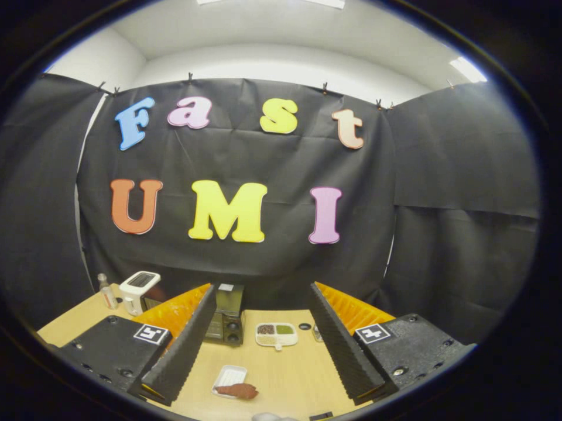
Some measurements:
nearer the camera, point <415, 158> or point <373, 135> ... Point <415, 158>
depth reading for point <313, 138> ... 909 millimetres
point <220, 181> camera range ... 842 millimetres
estimated depth of point <193, 83> ... 782 millimetres
point <188, 219> distance to camera ... 802 millimetres
distance camera to point <326, 242> ... 884 millimetres
direct distance point <326, 242>–point <220, 181> ... 606 millimetres
measured distance point <188, 219> to point <415, 158> ... 1222 millimetres
